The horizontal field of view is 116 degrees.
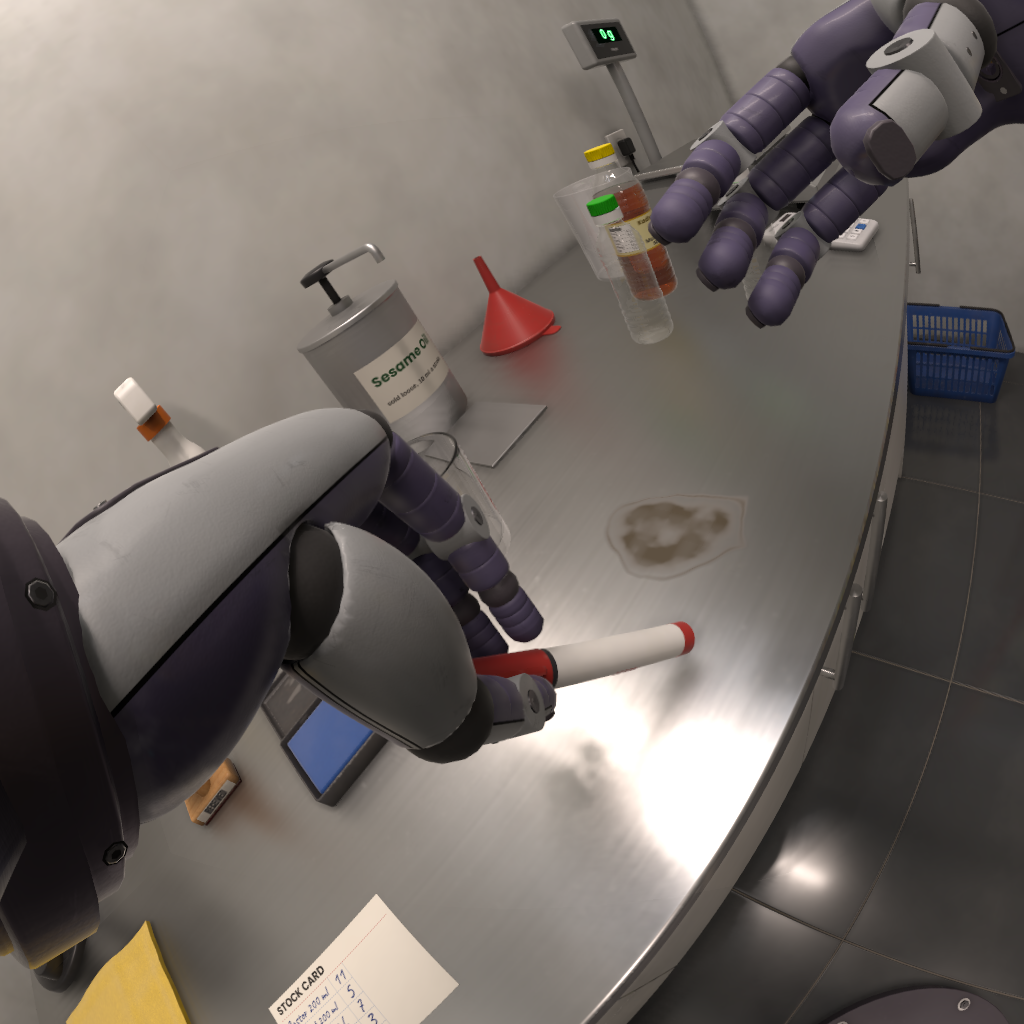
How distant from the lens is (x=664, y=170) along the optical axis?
27.02 inches

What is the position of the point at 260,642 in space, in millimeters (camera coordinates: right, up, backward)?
(-35, -18, -62)

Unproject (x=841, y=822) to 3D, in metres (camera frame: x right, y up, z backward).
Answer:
(0.670, -0.631, -0.736)

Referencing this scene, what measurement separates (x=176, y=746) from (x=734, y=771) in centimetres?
23.1

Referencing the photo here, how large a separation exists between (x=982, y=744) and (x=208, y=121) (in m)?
1.711

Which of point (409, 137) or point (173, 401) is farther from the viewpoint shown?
point (409, 137)

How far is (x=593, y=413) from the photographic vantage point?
0.456m

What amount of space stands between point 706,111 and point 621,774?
1.796m

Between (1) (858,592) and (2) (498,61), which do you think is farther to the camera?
(2) (498,61)

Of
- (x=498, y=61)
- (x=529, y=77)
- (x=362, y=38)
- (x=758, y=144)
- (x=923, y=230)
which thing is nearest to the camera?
(x=758, y=144)

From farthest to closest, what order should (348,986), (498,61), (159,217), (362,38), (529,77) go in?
(529,77), (498,61), (362,38), (159,217), (348,986)

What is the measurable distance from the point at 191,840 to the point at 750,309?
514 millimetres

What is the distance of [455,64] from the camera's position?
62.2cm

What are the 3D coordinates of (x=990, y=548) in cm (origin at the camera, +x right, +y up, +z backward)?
(125.5, -9.6, -90.0)

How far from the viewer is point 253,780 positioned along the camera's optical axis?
0.325m

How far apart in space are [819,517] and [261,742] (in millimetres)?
444

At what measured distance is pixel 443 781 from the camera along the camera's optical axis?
0.872ft

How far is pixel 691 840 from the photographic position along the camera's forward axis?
18.7 centimetres

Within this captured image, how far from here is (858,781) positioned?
2.539 feet

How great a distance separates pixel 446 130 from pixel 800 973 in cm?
163.6

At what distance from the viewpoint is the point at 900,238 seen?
43.4 cm

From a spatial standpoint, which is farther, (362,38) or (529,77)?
(529,77)

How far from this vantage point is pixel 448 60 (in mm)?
612
